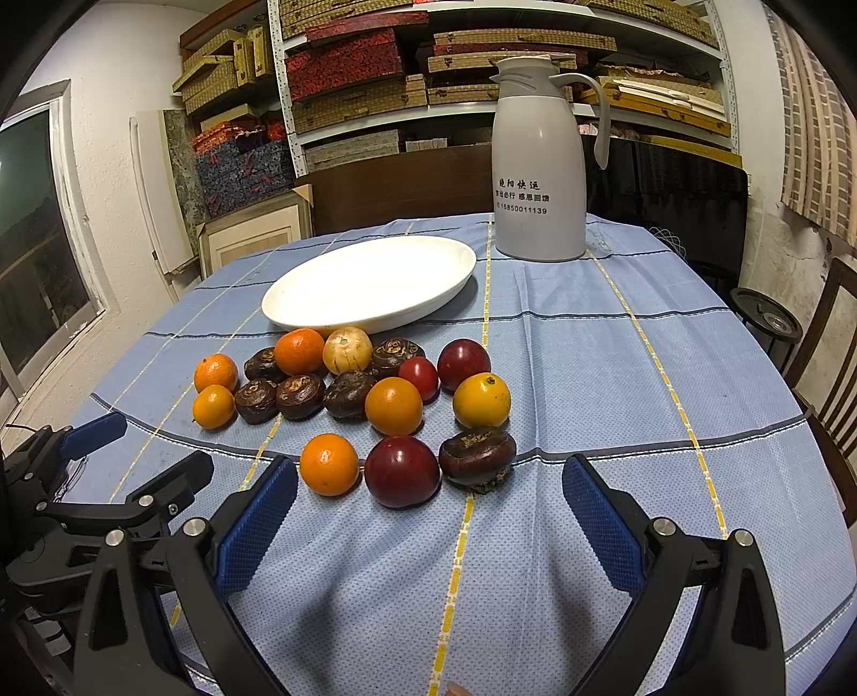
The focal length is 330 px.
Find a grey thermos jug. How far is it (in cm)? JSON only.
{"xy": [538, 160], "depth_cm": 34.2}
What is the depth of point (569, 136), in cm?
32.3
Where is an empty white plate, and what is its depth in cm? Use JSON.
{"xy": [370, 283], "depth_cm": 41.3}
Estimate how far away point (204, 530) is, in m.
0.062
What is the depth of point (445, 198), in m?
1.116
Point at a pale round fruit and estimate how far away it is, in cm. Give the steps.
Pixel: (347, 351)
Edge pixels: (321, 355), (372, 345)
Apparent size = √((372 − 321)² + (355 − 345)²) = 52 px
True size ≈ 4.2 cm
Depth = focal length × true size ÷ apparent size = 330 × 4.2 ÷ 52 = 26.7 cm
